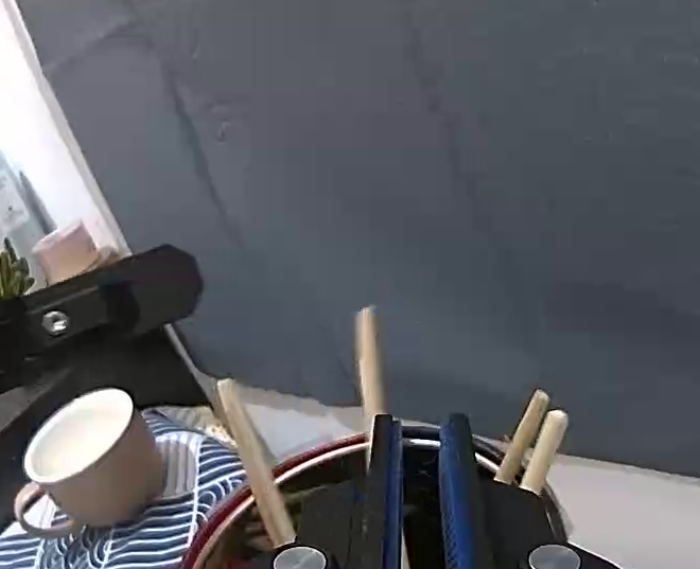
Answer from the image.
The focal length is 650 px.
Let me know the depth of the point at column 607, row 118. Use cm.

about 21.9 centimeters

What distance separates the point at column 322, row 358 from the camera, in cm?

about 45.0 centimeters

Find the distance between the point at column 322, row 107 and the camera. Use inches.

about 12.1 inches

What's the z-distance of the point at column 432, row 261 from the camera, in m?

about 0.323 meters

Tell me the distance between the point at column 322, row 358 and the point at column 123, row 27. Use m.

about 0.260 meters

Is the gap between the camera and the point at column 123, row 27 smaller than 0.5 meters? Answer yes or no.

yes

